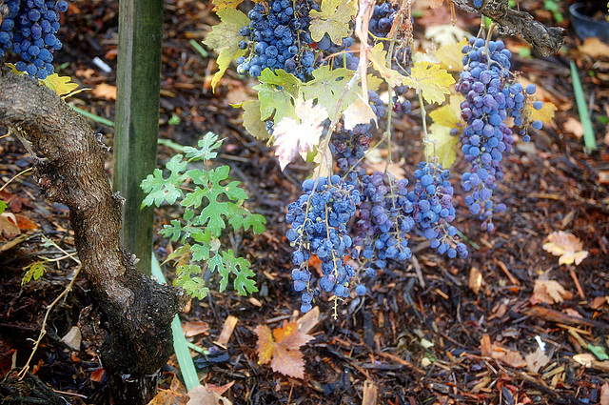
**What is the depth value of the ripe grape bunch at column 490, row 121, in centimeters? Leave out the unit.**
91.3

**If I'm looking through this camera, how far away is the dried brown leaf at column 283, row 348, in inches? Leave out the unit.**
43.0

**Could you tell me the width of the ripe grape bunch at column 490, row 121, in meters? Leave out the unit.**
0.089

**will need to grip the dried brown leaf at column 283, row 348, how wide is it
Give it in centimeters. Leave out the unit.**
8.9

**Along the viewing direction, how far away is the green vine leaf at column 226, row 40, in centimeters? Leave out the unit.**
90.0

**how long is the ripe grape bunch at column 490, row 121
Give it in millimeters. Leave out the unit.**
212

